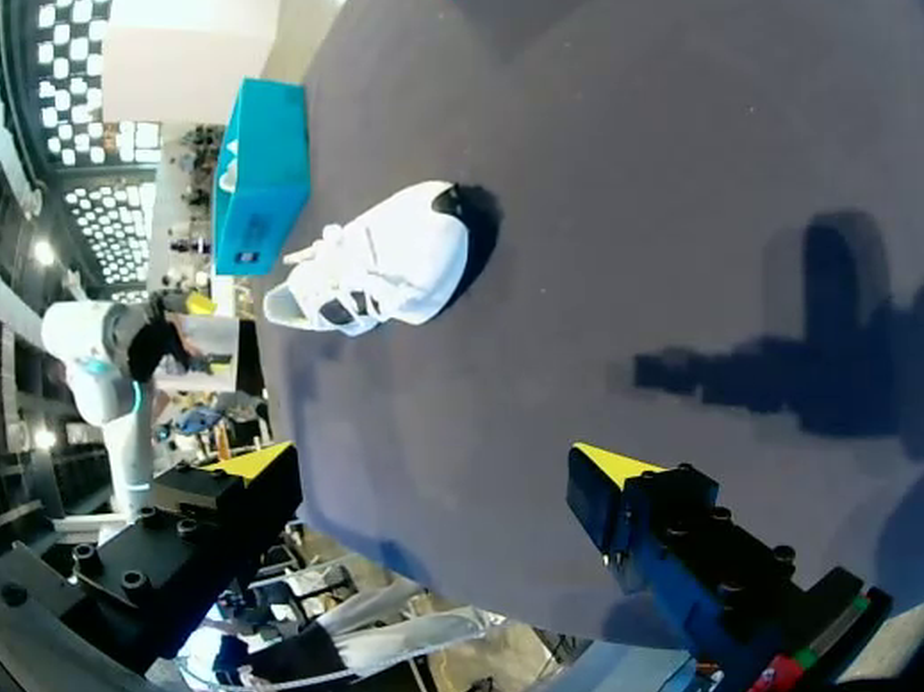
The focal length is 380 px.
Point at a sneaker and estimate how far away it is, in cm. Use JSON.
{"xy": [371, 277], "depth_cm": 31.5}
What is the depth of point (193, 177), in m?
5.743
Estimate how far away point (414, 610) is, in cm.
197.7
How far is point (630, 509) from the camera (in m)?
0.071
